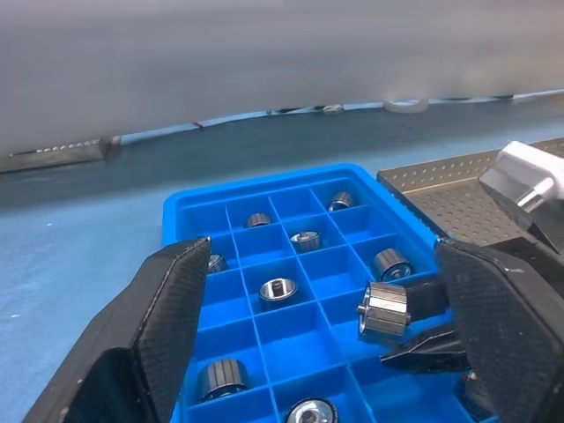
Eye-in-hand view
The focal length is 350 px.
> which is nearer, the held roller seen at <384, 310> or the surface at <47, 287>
The held roller seen at <384, 310>
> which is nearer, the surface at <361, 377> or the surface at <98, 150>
The surface at <361, 377>
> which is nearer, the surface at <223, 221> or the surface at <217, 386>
The surface at <217, 386>
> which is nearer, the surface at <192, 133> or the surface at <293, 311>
The surface at <293, 311>
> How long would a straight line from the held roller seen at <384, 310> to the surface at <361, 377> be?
6.3 centimetres
